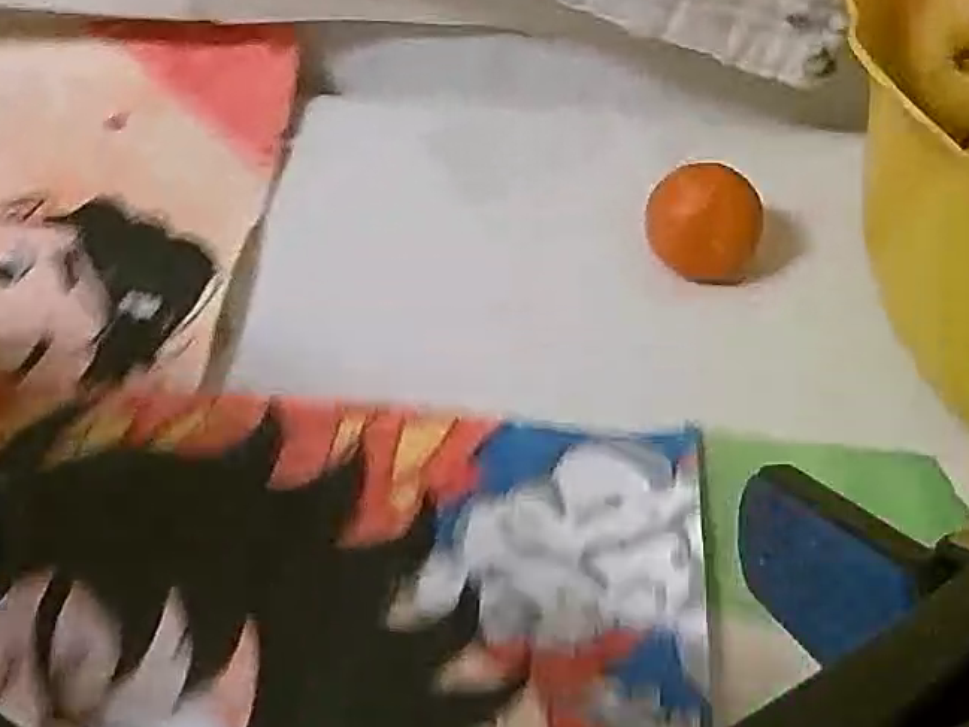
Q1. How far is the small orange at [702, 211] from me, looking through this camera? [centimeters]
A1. 30.9 centimeters.

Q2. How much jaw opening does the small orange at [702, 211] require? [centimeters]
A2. 3.5 centimeters.

